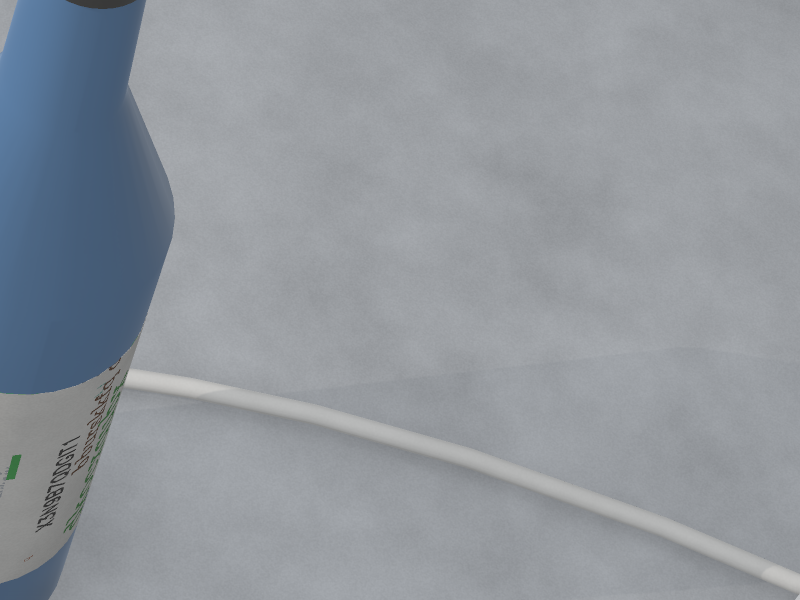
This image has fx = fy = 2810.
Estimate how far from the lens pixel column 95, row 356 is.
Answer: 0.744 m.
Give the depth of pixel column 577, row 48 relative to the camera.
Answer: 1.069 m.
Tell me the distance from the camera to pixel column 119, row 272.
Answer: 0.721 m.
Okay, pixel column 62, row 245 versus pixel column 670, row 228: which one's closer to the camera?
Answer: Pixel column 62, row 245.
Pixel column 773, row 533: less than 0.6 m from camera? Write 1 for yes and 0 for no.
Answer: 0
What's the camera depth reading for pixel column 514, row 262?
Answer: 1.004 m.
Length of the straight line joining pixel column 62, row 245 and pixel column 773, row 533?
Answer: 0.350 m.
What is the true 3D distance from pixel column 670, row 228 to pixel column 577, row 48?
Answer: 0.085 m.
